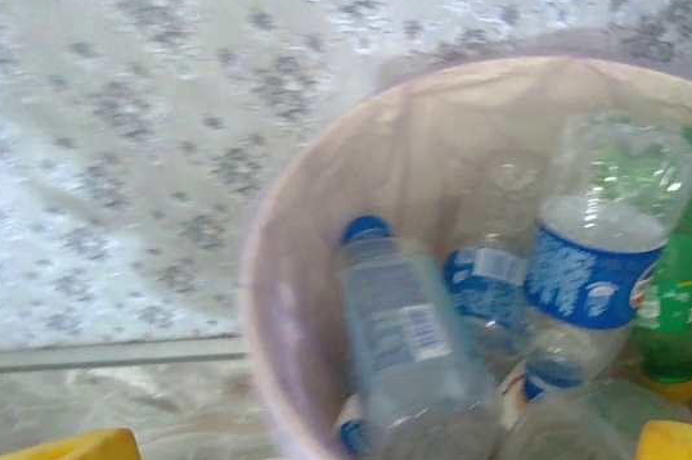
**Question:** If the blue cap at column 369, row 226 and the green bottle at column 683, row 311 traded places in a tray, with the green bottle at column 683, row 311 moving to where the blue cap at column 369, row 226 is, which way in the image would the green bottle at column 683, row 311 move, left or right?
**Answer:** left

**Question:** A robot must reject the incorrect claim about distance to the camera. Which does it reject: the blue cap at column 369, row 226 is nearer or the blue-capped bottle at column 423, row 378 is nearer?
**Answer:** the blue cap is nearer

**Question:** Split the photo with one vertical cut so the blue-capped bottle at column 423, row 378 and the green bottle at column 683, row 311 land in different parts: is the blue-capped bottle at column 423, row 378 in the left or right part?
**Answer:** left

